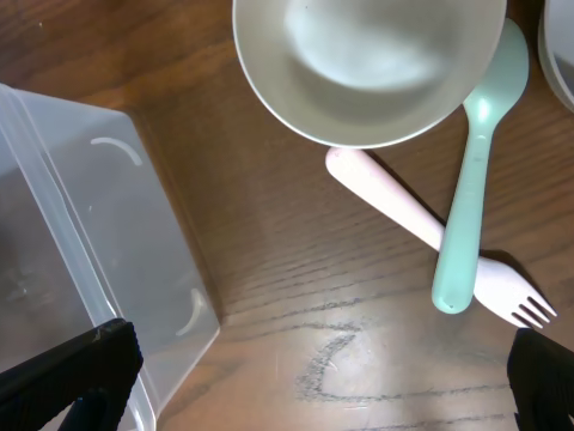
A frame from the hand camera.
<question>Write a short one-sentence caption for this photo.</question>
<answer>Pastel tableware and a clear plastic container sit on a dark wooden table.</answer>
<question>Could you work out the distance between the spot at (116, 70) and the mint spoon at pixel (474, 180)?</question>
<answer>22.9cm</answer>
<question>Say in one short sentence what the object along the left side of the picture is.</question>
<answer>It is a clear plastic container.</answer>
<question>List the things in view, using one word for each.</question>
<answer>Bowls, spoon, fork, container, table, gripper</answer>
